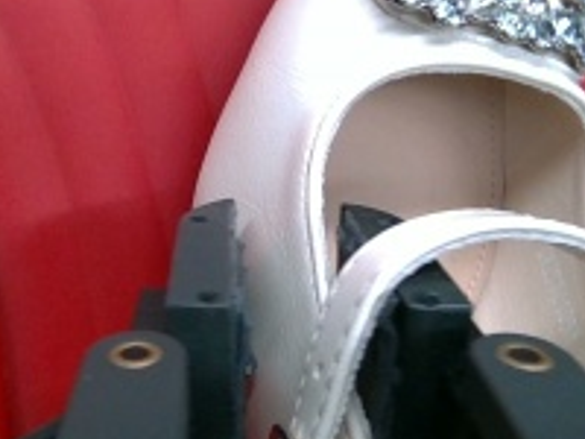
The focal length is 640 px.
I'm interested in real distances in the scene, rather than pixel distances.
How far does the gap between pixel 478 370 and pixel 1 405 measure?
0.089 meters

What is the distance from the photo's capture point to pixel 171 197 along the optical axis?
139mm

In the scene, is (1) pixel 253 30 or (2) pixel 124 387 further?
(1) pixel 253 30

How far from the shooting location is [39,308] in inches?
4.91

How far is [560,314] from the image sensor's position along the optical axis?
5.98 inches

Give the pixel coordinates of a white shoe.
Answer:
(273, 218)

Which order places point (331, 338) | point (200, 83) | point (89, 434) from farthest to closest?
point (200, 83) > point (331, 338) > point (89, 434)

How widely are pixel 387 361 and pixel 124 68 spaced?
0.290ft

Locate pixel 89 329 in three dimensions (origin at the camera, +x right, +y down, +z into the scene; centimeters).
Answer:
(-4.3, 2.3, 13.0)

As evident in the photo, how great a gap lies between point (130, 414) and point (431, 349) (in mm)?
39

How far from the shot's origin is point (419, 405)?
83mm

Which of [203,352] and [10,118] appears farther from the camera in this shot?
[10,118]

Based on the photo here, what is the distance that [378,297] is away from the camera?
0.085 meters

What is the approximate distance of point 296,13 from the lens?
12.6 centimetres

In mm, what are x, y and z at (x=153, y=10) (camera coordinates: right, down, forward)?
(-31, -46, 141)

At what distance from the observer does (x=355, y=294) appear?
0.087m

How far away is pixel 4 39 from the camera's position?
0.405ft
